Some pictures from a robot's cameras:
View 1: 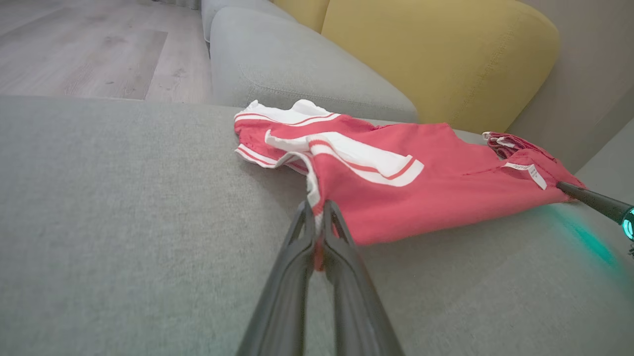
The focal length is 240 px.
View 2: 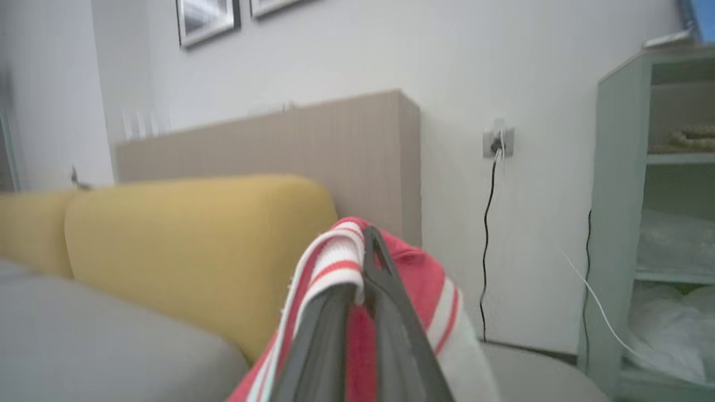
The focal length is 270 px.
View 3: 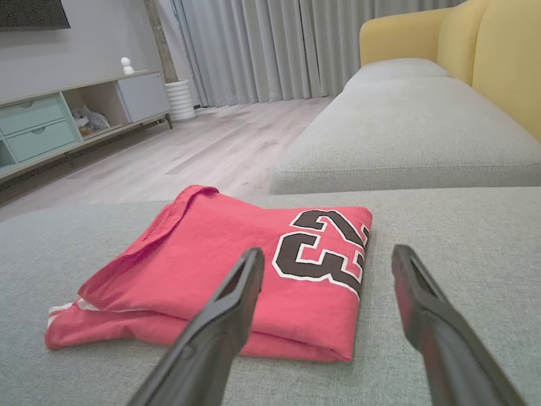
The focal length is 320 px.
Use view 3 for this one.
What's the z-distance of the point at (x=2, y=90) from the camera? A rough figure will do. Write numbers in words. Two hundred eleven centimetres.
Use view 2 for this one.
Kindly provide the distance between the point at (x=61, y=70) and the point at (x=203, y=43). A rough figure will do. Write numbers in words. Eighty-nine centimetres.
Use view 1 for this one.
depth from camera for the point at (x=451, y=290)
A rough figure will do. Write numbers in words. Seventeen centimetres.
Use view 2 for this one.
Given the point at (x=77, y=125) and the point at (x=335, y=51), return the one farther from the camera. The point at (x=77, y=125).
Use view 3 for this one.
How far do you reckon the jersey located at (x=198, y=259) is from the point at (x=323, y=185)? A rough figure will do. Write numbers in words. Thirty-nine centimetres.
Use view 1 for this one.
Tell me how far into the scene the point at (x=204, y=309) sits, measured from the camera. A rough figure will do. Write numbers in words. Twelve centimetres.
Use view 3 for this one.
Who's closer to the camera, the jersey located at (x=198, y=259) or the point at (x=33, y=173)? The jersey located at (x=198, y=259).
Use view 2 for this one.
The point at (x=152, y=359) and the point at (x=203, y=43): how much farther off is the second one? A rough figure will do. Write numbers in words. Eighty centimetres.
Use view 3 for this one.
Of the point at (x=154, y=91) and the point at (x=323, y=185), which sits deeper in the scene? The point at (x=154, y=91).
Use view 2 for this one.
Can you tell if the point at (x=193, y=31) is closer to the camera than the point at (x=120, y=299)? No.
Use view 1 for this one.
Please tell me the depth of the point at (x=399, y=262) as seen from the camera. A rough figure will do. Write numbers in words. Eighteen centimetres.
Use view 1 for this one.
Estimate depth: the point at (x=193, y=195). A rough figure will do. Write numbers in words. Seventeen centimetres.
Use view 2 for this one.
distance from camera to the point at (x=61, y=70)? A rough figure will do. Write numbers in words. One hundred forty-one centimetres.
